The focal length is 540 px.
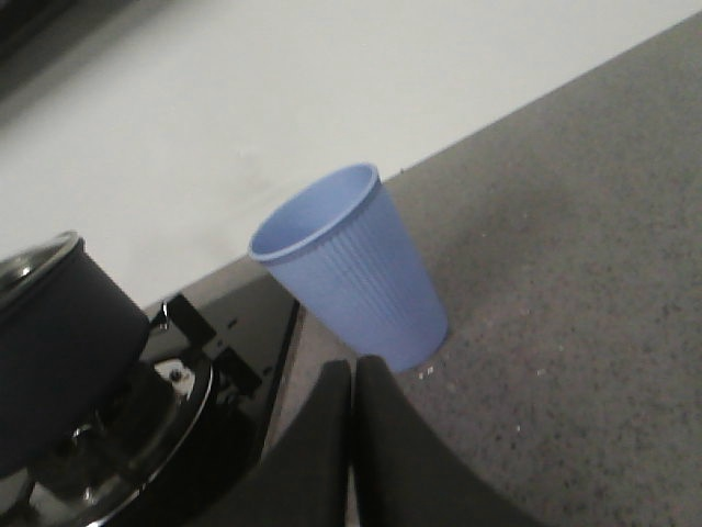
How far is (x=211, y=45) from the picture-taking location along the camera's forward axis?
532mm

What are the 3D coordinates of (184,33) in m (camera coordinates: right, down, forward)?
(-0.166, -0.213, 0.528)

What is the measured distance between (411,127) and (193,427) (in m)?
0.362

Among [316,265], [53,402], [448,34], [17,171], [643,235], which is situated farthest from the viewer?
[17,171]

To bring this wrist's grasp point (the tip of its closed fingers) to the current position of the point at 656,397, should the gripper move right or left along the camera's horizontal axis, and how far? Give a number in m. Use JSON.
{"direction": "right", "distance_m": 0.118}

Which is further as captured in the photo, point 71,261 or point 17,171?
point 17,171

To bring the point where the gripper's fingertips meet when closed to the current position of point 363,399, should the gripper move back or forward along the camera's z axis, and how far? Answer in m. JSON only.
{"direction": "back", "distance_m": 0.023}

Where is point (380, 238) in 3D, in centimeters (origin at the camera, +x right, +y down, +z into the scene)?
(1.2, -0.7, 26.6)

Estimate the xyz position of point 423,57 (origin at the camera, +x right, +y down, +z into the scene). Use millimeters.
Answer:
(69, -194, 538)

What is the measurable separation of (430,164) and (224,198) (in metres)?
0.234

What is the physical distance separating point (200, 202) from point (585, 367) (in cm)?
47.2

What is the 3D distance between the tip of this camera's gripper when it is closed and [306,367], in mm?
265

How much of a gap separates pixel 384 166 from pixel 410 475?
53.1 cm

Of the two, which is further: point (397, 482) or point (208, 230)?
point (208, 230)

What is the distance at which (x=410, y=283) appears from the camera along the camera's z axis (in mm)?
285

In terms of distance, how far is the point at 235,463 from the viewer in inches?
12.75

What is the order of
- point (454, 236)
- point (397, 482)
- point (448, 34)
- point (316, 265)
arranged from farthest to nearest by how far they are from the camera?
point (448, 34), point (454, 236), point (316, 265), point (397, 482)

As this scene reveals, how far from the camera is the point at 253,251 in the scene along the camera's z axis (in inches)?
11.33

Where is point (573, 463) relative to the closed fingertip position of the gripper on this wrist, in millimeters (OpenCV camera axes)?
(84, 51, 94)

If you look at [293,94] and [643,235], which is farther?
[293,94]

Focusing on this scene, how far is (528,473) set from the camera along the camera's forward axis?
0.218m

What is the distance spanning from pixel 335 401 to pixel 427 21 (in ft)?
1.655

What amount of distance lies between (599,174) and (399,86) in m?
0.249

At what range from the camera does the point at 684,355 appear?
221 millimetres

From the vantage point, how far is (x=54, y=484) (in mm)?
364

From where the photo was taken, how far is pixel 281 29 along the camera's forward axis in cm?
52.6

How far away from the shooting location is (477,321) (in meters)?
0.311
